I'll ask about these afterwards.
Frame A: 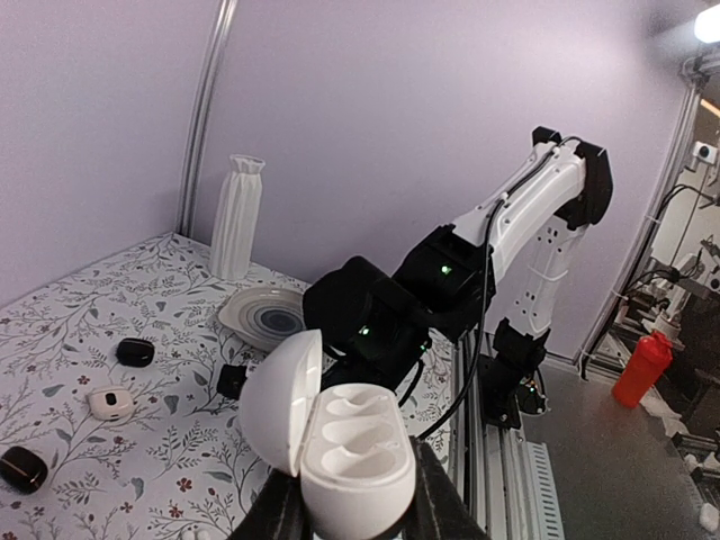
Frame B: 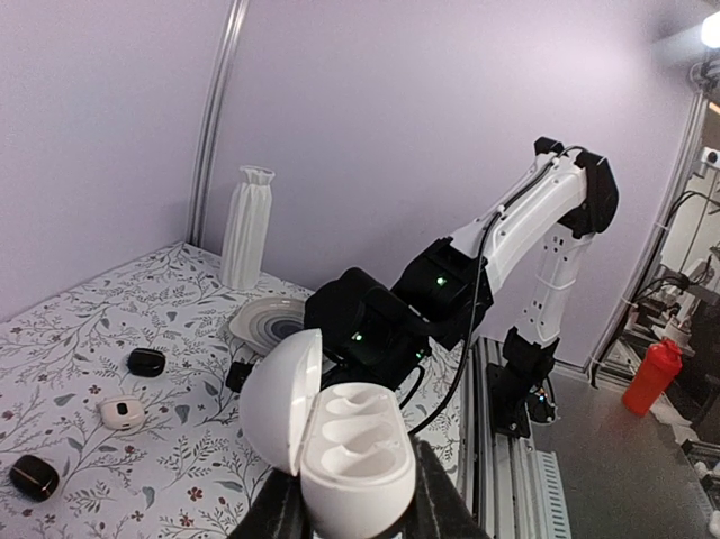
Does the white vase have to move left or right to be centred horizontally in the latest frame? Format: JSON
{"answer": "right"}
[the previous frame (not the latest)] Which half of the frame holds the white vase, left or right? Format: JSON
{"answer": "left"}
